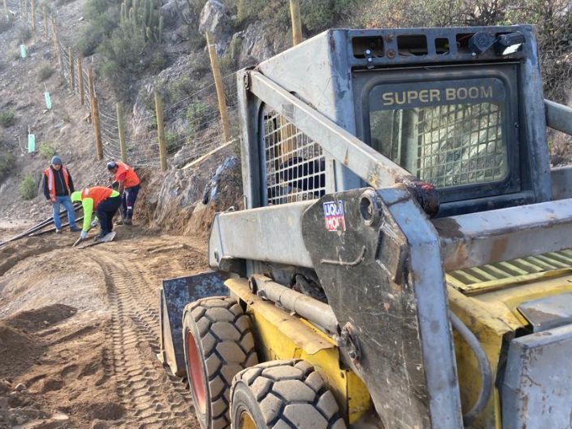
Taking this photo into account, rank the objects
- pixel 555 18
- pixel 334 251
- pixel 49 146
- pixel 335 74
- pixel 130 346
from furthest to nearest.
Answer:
pixel 49 146
pixel 555 18
pixel 130 346
pixel 335 74
pixel 334 251

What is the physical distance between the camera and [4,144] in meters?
22.0

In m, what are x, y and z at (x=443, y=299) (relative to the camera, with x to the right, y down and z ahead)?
(0.45, 0.24, 1.61)

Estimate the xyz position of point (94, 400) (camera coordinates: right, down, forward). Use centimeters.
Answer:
(-146, 141, 436)

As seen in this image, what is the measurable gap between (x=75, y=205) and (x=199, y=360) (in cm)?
1211

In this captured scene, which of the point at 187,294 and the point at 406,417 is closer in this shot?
the point at 406,417

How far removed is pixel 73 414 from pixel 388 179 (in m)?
3.36

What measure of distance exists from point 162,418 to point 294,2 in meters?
6.46

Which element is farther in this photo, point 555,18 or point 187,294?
point 555,18

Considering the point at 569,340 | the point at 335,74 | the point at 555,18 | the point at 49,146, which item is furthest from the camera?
the point at 49,146

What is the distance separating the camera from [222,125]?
499 inches

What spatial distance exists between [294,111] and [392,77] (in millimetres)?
474

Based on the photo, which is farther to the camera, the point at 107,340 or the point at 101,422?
the point at 107,340

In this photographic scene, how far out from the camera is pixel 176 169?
1258 centimetres

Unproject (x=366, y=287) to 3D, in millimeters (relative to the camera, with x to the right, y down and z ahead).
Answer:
(259, 236, 1833)

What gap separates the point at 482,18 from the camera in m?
8.50

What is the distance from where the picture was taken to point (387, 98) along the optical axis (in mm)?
2613

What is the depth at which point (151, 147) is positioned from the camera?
16.2m

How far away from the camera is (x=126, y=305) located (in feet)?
22.8

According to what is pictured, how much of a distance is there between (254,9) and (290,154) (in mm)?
15197

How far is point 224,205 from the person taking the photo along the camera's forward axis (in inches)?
403

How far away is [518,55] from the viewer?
2845 millimetres

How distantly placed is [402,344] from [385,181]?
549 millimetres
